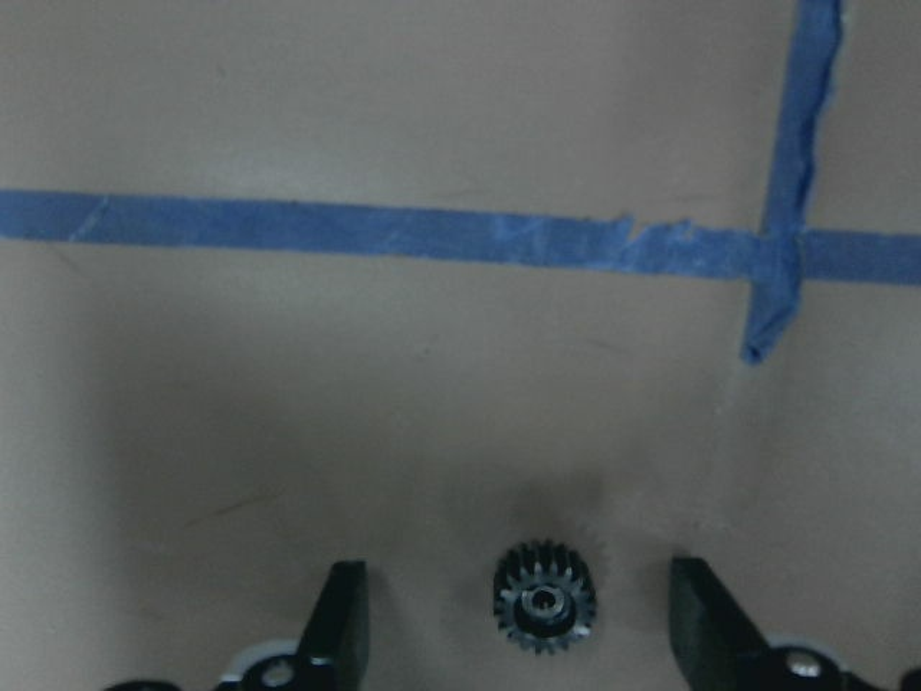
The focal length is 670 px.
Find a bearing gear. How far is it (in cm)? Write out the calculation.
Position in the image: (541, 586)
Edge pixels: (544, 542), (544, 649)
Size in pixels = 649 - 542 = 107 px
Actual size ≈ 2.3 cm
Distance = focal length * actual size / size in pixels = 670 * 2.3 / 107 = 14.4 cm
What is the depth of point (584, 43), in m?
0.126
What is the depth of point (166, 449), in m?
0.148
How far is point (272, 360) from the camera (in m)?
0.142
